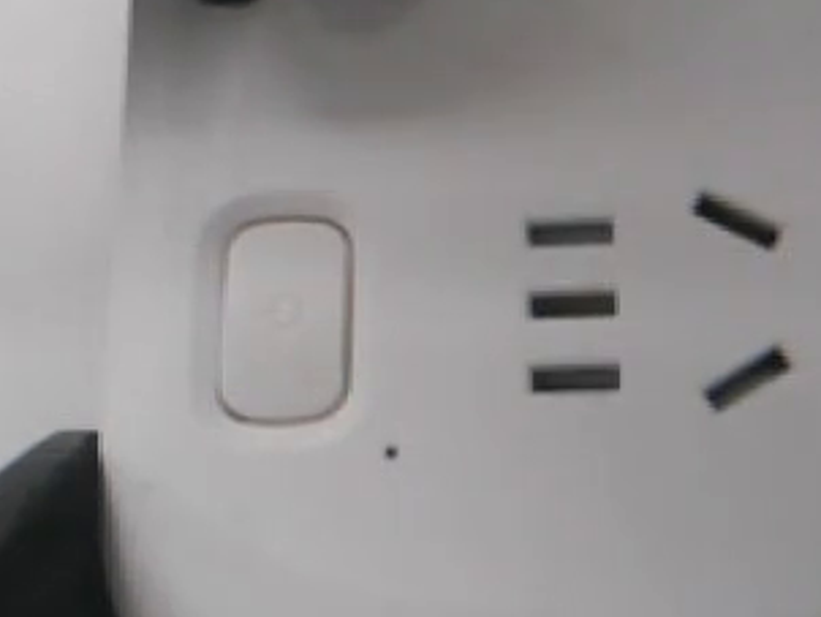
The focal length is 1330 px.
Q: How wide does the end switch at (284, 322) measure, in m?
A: 0.011
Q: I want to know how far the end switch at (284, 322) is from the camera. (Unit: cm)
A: 11.1
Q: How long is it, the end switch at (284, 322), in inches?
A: 0.7
